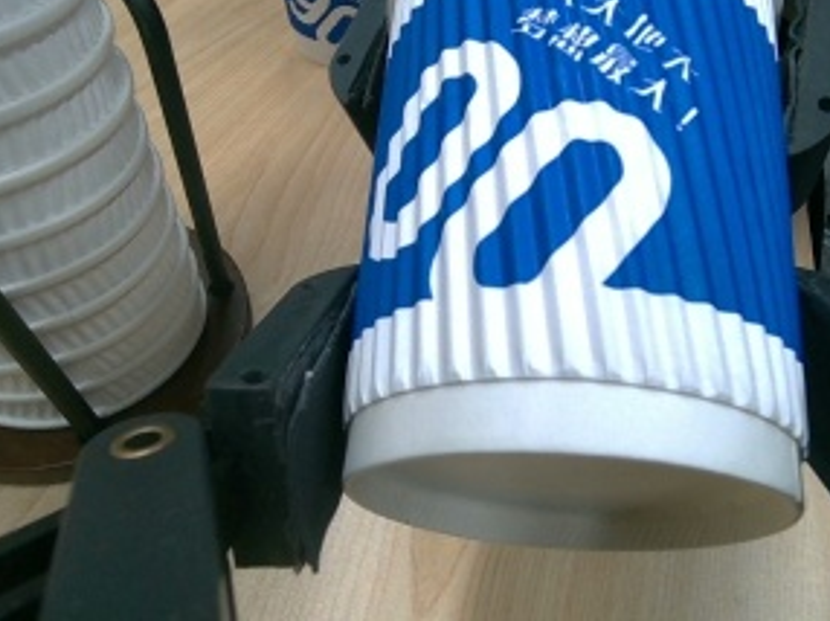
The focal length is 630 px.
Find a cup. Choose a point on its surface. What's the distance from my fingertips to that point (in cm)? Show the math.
Where the fingertips would meet: at (560, 308), depth ~ 11.2 cm
Cup: at (576, 396), depth ~ 5.5 cm
Ahead = object depth - fingertip depth = 5.5 - 11.2 = -5.7 cm
Right of the fingertips ~ -0.4 cm
Down from the fingertips ~ 0.4 cm
Total distance = sqrt(ahead**2 + right**2 + down**2) = sqrt((-5.7)**2 + (-0.4)**2 + 0.4**2) = 5.7 cm
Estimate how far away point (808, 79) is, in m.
0.104
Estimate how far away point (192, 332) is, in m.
0.209
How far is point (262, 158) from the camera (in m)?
0.301
